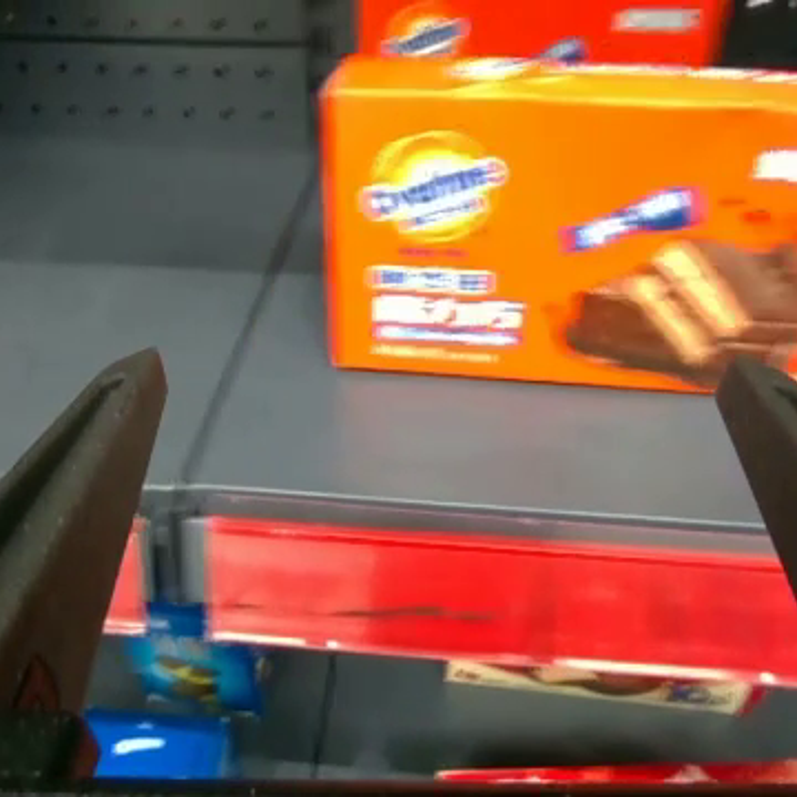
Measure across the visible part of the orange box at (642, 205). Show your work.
Real size ≈ 11.2 cm
Edge pixels: (635, 386), (649, 68)
Apparent size = sqrt((649 - 635)^2 + (386 - 68)^2) = 318 px
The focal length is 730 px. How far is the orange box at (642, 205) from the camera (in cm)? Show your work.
Depth = focal length * real size / apparent size = 730 * 11.2 / 318 = 25.7 cm
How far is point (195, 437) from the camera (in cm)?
25.3
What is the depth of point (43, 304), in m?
0.32
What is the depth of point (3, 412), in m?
0.26
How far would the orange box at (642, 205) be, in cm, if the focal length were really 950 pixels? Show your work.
Depth = focal length * real size / apparent size = 950 * 11.2 / 318 = 33.5 cm
